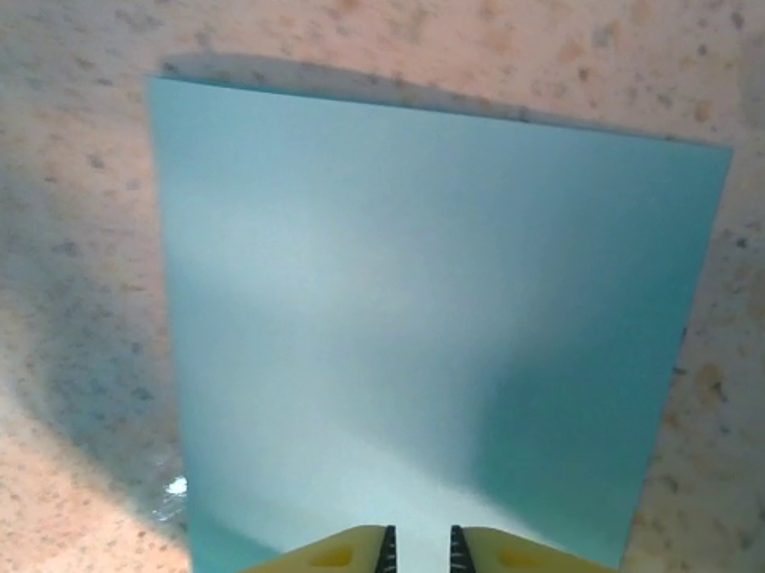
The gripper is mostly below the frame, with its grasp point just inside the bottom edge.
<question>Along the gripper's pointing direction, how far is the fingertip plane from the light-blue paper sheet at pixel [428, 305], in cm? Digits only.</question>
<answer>2.0</answer>
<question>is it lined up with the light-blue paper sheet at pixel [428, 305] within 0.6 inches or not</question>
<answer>nope</answer>
